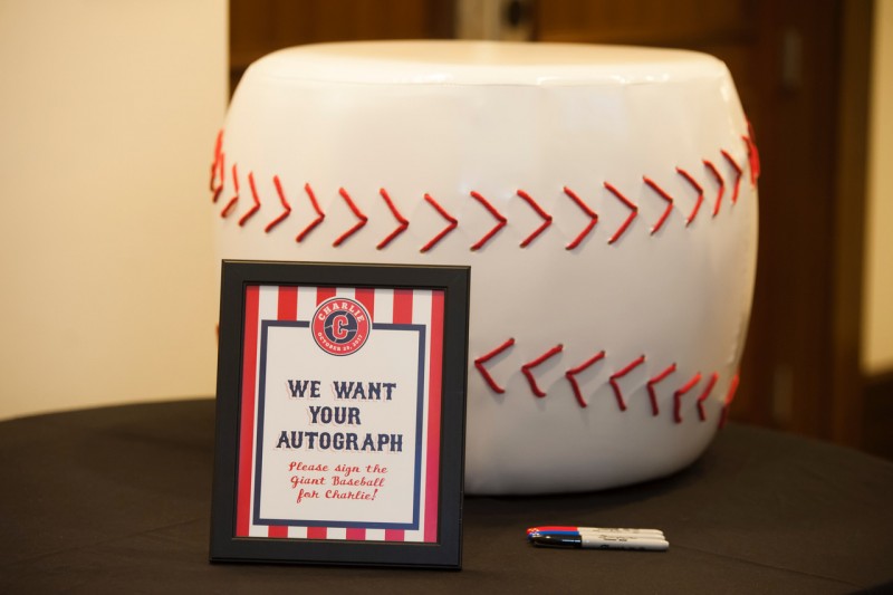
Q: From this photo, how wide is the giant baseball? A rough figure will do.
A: 0.6 m
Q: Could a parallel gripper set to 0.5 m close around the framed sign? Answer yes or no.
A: yes
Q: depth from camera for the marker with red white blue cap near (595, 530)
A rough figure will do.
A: 2.0 m
